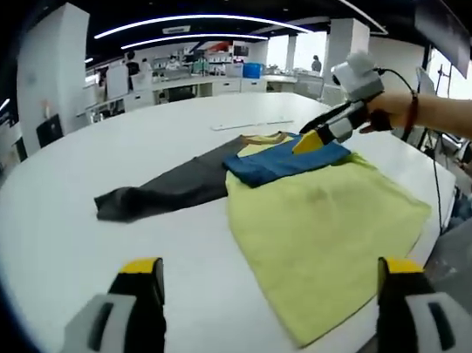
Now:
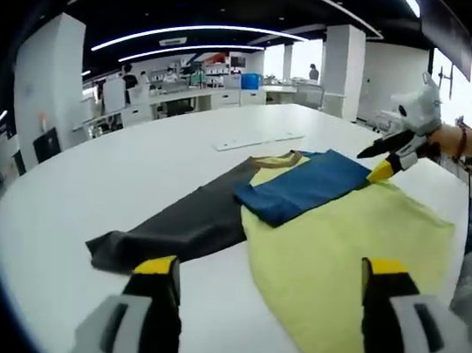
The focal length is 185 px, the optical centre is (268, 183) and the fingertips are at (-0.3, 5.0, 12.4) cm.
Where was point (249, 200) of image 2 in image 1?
[234, 167]
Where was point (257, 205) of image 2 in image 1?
[241, 170]
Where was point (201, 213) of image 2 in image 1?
[193, 176]
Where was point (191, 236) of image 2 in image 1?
[183, 191]
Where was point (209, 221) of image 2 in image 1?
[199, 182]
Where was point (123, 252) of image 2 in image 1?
[126, 203]
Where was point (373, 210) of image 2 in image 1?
[349, 184]
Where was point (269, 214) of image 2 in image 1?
[249, 177]
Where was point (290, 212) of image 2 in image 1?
[267, 176]
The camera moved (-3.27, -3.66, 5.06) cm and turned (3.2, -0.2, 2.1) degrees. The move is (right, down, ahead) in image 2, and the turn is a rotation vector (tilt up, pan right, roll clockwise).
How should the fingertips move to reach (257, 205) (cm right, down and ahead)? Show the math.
Same point in image 1: (241, 170)
Lens distortion: small
Without the rotation = (241, 170) rotated by (-3.2, 0.2, -2.1) degrees = (241, 181)
Shift in y = 181 - 205 = -24 px
Pixels from centre = 181 - 183 = -2 px
Depth = (focal length · move down - pixels from centre · move ahead) / shift = (185 · (-3.66) - (-2) · 5.06) / (-24) = (-677.1 - (-10.12)) / (-24) = -666.98 / (-24) = 27.8 cm
Right of the camera = (x - centre x) · depth / focal length = (257 - 268) · 27.8 / 185 = -1.7 cm
Down from the camera = (y - centre y) · depth / focal length = (205 - 183) · 27.8 / 185 = 3.3 cm
From the fingertips = (right, down, depth) - fingertips = (-1.7, 3.3, 27.8) - (-0.3, 5.0, 12.4) = (-1.4, -1.7, 15.4) cm
Would closing now pinch that exact spot? no
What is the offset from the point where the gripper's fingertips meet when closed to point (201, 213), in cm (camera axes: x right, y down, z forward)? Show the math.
Same point in image 1: (193, 176)
Lens distortion: too large to triangulate
Depth by eye ≈ 26.9 cm
Right of the camera ≈ -10.3 cm
Down from the camera ≈ 4.7 cm
From the fingertips = (right, down, depth) - fingertips = (-10.3, 4.7, 26.9) - (-0.3, 5.0, 12.4) = (-10.0, -0.3, 14.5) cm
Would closing now pinch that exact spot? no
